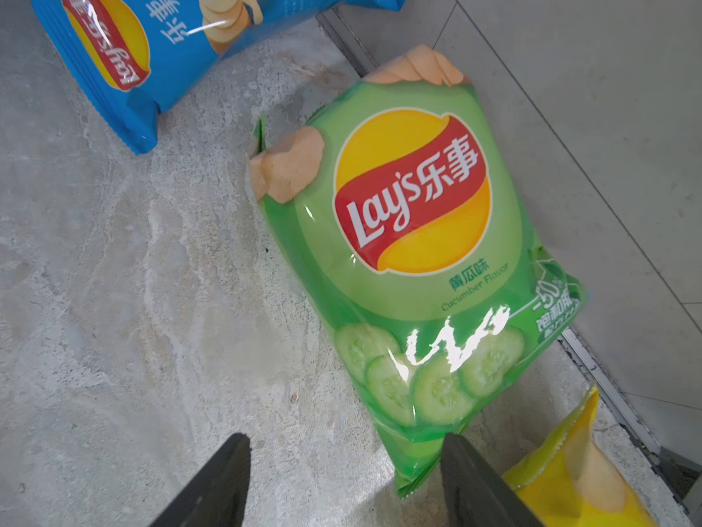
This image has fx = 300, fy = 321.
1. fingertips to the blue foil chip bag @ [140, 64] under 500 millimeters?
Yes
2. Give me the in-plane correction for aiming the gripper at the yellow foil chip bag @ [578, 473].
Correction is 125 millimeters to the right and 73 millimeters down.
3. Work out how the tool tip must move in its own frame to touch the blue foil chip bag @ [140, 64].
Measured from the fingertips in the gripper's frame, the blue foil chip bag @ [140, 64] lies 109 millimeters to the left, 111 millimeters up and 122 millimeters forward.
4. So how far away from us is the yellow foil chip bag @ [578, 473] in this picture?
161 millimeters, roughly.
